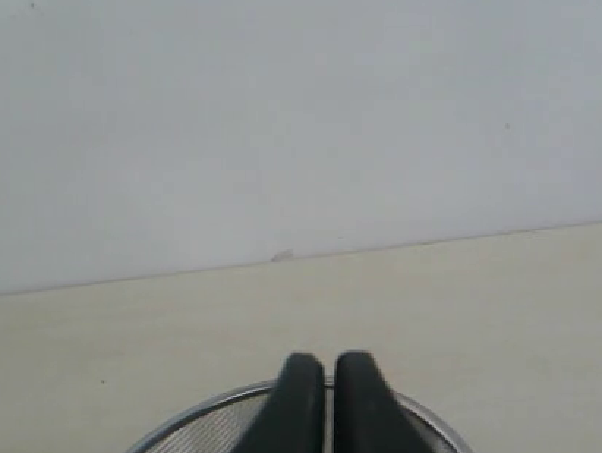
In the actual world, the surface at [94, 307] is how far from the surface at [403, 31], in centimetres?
38.0
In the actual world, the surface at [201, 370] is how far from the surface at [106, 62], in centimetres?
25.0
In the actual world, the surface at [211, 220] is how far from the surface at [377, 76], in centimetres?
20.2
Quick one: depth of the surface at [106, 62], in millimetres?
570
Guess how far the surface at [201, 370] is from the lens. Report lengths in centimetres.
56.5
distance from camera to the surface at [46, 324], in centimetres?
68.0
